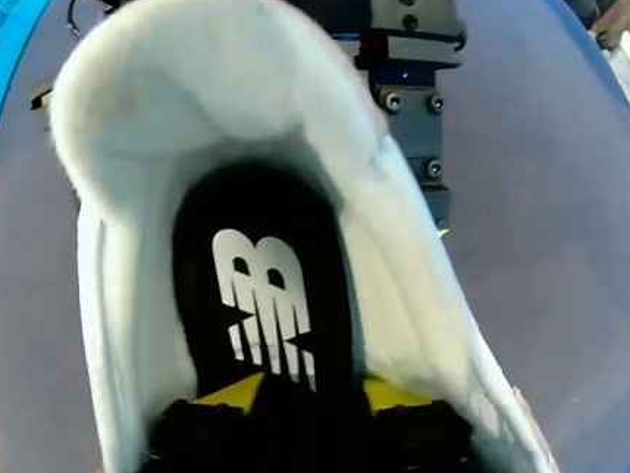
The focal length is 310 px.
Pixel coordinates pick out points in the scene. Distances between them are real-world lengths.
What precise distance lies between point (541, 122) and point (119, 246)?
23.9cm

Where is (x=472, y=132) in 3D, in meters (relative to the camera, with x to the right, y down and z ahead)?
(0.091, -0.061, 0.157)

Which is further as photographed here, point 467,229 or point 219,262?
point 467,229

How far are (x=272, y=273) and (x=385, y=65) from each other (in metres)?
0.071

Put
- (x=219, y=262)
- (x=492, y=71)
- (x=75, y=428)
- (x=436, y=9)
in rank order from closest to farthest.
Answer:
(x=436, y=9) < (x=219, y=262) < (x=75, y=428) < (x=492, y=71)

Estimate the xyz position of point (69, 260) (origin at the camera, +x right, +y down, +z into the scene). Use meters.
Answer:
(-0.140, 0.011, 0.137)

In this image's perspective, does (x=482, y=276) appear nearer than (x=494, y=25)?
Yes

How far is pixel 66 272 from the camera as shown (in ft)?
0.445

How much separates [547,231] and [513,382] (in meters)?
0.090

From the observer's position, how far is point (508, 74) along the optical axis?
169mm

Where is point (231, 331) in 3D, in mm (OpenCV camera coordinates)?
(-28, 31, 97)

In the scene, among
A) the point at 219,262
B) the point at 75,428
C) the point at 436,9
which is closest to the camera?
the point at 436,9

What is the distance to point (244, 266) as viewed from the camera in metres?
0.098

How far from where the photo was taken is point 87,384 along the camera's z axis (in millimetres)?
125

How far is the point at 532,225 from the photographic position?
0.487ft

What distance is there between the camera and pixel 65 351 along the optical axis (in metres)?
0.127

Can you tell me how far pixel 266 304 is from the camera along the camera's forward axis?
98 mm

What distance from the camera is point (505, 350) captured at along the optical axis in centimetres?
13.6

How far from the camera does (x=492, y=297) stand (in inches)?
5.53

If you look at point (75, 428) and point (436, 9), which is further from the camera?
point (75, 428)

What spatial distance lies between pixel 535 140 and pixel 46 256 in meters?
0.317

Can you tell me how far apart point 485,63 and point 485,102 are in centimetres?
3.9

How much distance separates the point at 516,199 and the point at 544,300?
61 millimetres
